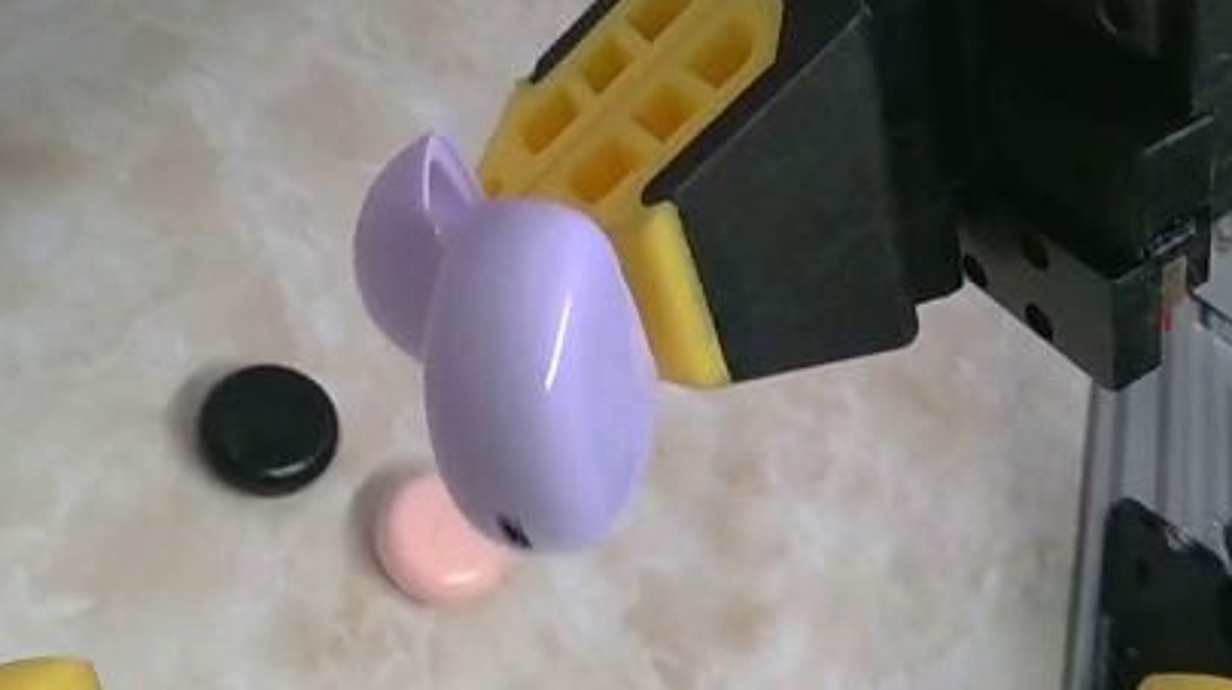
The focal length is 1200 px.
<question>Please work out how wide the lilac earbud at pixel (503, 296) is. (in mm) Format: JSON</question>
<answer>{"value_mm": 27}</answer>
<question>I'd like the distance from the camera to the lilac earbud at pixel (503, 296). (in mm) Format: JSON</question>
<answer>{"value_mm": 136}</answer>
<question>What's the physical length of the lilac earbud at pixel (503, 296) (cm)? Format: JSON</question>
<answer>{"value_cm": 5.6}</answer>
